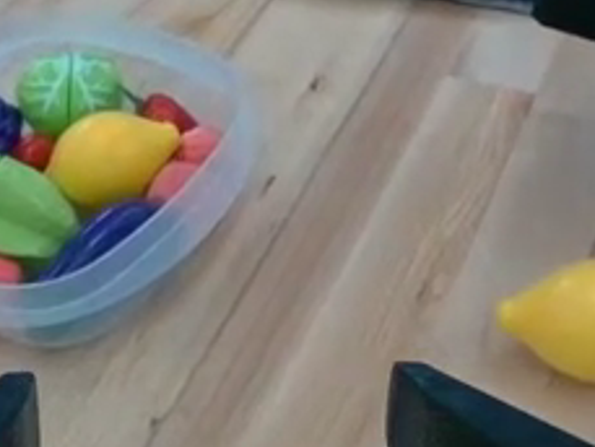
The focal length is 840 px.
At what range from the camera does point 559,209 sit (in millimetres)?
388

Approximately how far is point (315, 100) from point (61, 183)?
5.76 inches

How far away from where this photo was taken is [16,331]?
311 mm

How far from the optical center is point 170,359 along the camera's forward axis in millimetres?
334

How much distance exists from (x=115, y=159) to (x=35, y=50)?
0.104 meters

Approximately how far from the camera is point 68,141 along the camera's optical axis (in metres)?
0.356

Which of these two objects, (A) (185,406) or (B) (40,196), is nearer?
(A) (185,406)

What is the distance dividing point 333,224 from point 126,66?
12.6cm

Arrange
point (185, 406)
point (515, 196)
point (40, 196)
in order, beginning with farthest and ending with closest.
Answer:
point (515, 196) → point (40, 196) → point (185, 406)

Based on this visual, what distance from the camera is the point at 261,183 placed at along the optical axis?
1.319ft

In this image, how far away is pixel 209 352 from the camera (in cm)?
33.6

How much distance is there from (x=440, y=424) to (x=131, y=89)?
330mm

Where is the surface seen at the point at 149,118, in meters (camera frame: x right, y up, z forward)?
(-0.069, 0.048, 0.385)

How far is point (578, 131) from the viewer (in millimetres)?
422

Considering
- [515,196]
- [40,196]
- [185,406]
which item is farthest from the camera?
[515,196]

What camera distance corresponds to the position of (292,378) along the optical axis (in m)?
0.328

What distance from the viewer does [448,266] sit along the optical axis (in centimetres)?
36.6

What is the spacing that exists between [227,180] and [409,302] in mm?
88

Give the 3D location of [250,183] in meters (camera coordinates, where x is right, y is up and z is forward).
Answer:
(-0.024, 0.019, 0.402)

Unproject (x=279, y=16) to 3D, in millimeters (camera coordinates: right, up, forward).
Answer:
(-13, 118, 495)

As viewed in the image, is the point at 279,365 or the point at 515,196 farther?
the point at 515,196

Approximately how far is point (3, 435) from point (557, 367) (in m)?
0.270

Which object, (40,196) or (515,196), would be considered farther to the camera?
(515,196)
